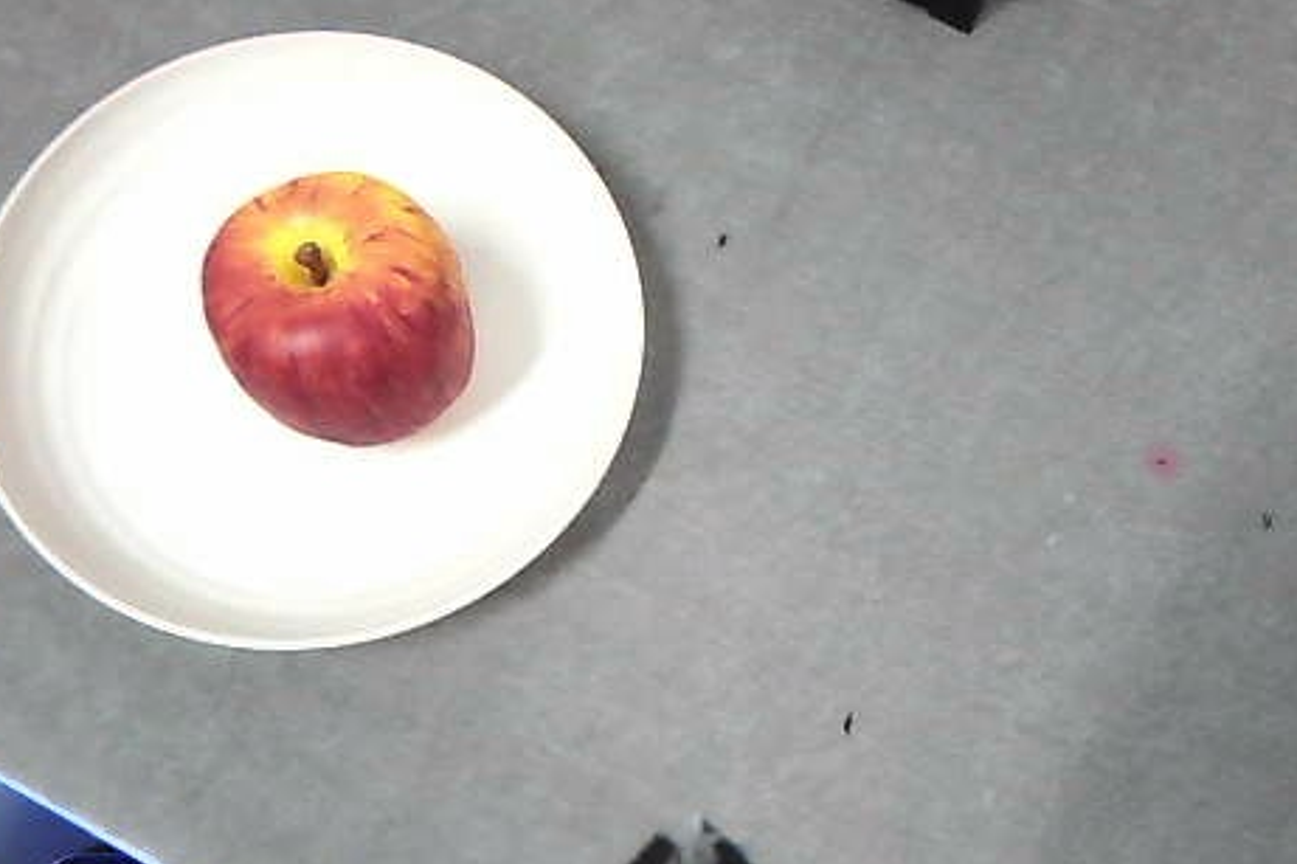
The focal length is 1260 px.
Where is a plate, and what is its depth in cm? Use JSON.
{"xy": [220, 524], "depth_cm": 38.3}
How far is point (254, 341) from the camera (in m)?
0.337
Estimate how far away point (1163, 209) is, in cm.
42.3
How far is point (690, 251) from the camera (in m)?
0.416
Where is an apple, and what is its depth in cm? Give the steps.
Location: (339, 325)
Edges: (228, 367), (457, 253)
Span in pixels = √((457 - 228)² + (367 - 253)²) = 256 px
Real span ≈ 6.9 cm
Distance = focal length · real span / span in pixels = 1260 · 6.9 / 256 = 34.0 cm
